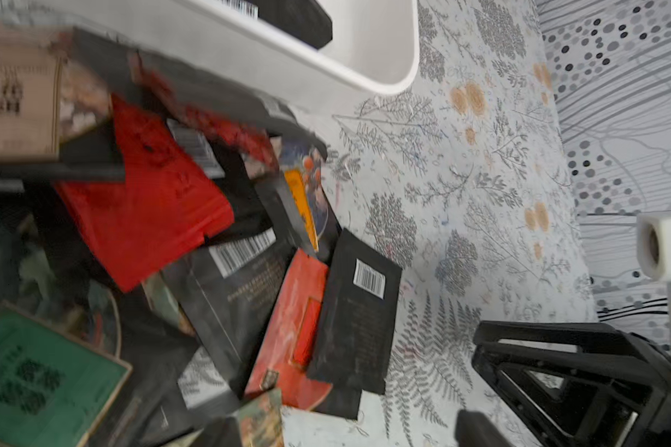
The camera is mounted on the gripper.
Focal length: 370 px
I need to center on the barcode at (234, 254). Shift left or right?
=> Left
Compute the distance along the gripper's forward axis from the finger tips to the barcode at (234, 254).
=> Roughly 10.0 cm
